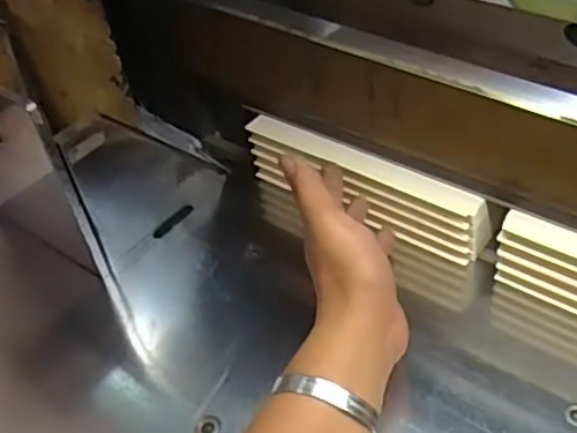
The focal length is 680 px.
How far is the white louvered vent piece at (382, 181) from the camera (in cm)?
55.4
